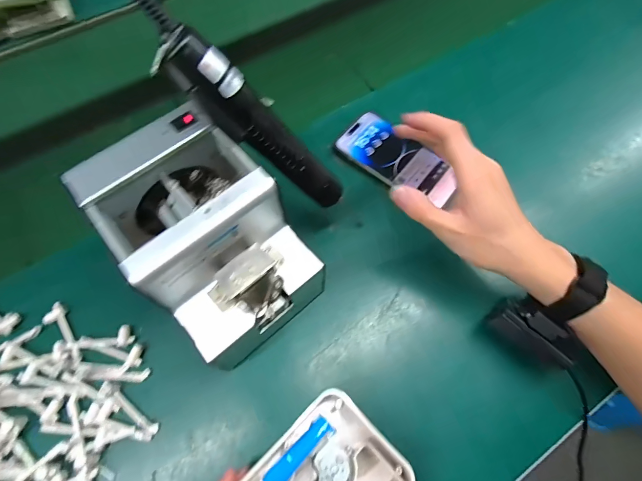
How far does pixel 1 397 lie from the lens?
328 millimetres

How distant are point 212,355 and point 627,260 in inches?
23.76

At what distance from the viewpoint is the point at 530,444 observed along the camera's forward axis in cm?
33.1

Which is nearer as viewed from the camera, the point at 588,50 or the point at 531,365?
the point at 531,365

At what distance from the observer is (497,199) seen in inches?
11.58

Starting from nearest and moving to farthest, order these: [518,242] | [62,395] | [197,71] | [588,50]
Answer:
[197,71] < [518,242] < [62,395] < [588,50]

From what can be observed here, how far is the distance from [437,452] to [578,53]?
1.964 feet

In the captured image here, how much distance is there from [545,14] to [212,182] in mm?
605

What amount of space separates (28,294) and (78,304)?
60 mm

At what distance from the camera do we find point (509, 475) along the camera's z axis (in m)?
0.327

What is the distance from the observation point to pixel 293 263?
1.029 ft

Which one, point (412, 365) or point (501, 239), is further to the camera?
point (412, 365)

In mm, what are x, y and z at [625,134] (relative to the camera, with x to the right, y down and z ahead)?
(414, -145, 483)

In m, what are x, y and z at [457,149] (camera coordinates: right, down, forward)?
(0.115, -0.077, 0.297)

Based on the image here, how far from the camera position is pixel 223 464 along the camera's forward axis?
1.045ft

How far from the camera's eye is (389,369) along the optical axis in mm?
356

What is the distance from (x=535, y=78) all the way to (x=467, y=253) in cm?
40.0

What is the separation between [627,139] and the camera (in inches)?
18.85

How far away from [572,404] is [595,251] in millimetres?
329

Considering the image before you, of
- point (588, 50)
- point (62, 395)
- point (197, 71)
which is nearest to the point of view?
point (197, 71)

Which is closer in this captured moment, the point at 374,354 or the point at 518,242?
the point at 518,242

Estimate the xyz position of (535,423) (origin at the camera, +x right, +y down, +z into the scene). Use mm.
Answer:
(200, 170, 333)

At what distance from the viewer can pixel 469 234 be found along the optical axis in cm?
30.4
